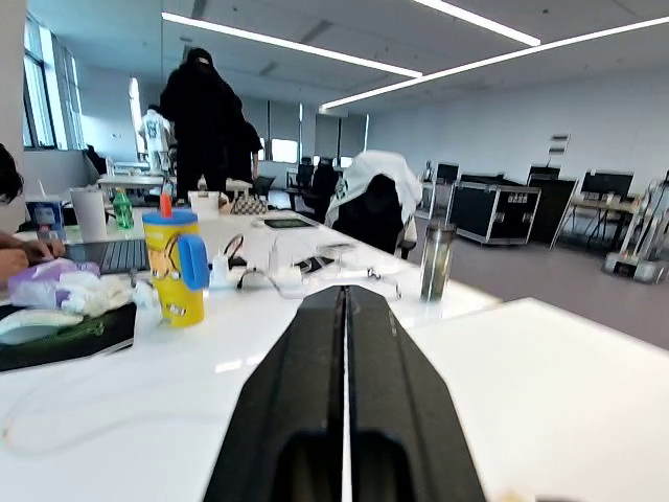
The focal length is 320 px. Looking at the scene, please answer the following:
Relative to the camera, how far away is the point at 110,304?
627 mm

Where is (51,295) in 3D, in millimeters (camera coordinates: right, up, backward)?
(-548, -40, -598)

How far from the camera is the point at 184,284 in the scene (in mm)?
553

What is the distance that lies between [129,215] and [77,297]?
32.16 inches

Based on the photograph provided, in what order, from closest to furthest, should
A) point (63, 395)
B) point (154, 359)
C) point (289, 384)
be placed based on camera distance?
point (289, 384)
point (63, 395)
point (154, 359)

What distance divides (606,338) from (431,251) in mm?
371

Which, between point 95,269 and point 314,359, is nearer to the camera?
point 314,359

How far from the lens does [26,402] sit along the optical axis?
39.2cm

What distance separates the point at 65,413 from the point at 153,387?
0.310ft

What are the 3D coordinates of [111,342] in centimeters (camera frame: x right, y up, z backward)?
(-37.8, -11.2, -52.2)

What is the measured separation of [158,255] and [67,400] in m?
0.235

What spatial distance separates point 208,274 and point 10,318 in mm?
323

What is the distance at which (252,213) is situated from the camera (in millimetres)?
1736

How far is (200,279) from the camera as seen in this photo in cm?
53.4

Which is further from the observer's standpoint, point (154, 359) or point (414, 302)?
point (414, 302)

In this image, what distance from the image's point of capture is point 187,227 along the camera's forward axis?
526mm

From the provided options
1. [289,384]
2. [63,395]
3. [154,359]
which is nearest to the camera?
[289,384]

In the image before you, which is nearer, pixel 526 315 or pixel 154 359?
pixel 154 359

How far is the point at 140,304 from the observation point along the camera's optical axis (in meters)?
0.651

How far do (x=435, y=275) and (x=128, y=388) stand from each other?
605mm

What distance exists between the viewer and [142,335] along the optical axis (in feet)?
1.798

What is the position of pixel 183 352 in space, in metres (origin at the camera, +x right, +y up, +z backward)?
(-0.252, -0.125, -0.506)

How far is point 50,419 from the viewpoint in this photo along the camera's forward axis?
369 mm
